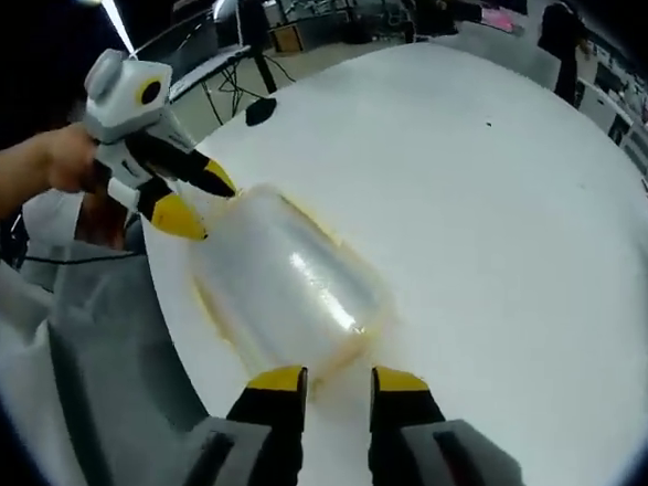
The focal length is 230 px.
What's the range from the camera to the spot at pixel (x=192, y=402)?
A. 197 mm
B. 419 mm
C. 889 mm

A.

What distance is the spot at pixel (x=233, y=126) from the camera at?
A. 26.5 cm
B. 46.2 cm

B.

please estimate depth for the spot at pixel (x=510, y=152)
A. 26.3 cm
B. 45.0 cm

A.

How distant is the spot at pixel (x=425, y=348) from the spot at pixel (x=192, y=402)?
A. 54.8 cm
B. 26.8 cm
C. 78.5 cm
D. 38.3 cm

B.

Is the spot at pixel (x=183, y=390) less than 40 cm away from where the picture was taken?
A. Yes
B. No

A.

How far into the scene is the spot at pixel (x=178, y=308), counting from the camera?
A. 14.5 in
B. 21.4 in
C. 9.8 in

C.

